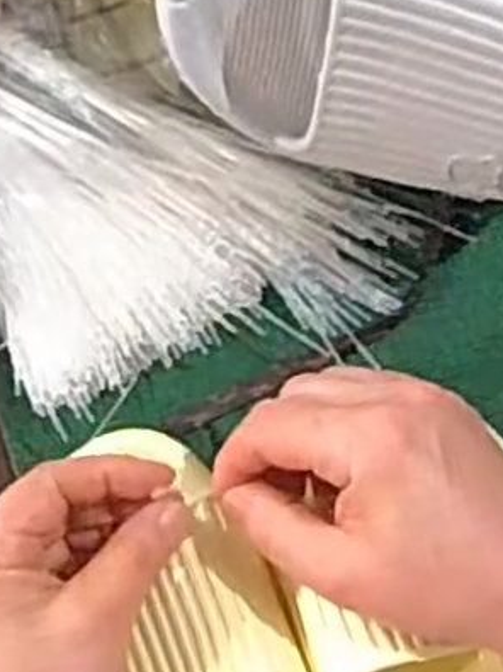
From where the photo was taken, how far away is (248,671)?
0.360 m

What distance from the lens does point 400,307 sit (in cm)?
45.8

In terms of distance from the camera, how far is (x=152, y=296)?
0.447 m

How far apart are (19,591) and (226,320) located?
0.507ft

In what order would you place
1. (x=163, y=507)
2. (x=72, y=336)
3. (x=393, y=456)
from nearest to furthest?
1. (x=393, y=456)
2. (x=163, y=507)
3. (x=72, y=336)

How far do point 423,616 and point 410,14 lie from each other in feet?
0.627

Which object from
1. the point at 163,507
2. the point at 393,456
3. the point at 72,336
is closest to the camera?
the point at 393,456

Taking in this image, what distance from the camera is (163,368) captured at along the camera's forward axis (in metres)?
0.450

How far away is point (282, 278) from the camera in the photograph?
45.5cm

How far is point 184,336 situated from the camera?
0.450 m

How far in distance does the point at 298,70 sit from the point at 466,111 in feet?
0.220

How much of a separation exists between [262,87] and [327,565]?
7.03 inches

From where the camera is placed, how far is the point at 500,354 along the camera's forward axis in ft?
1.491

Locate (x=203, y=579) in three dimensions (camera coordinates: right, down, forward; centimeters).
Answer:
(-1.7, 8.6, 38.4)

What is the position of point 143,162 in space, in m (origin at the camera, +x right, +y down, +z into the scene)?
(-0.044, -0.070, 0.462)

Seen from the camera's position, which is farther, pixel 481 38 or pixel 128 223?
pixel 128 223

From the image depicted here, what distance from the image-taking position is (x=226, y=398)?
0.451 metres

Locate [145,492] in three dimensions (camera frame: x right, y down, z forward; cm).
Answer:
(-3.6, 5.3, 36.8)

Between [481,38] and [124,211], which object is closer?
[481,38]

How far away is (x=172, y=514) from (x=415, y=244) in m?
0.162

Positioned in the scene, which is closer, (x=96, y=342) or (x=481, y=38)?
(x=481, y=38)

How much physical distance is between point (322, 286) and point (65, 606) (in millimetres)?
181

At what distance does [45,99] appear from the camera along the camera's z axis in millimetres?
476
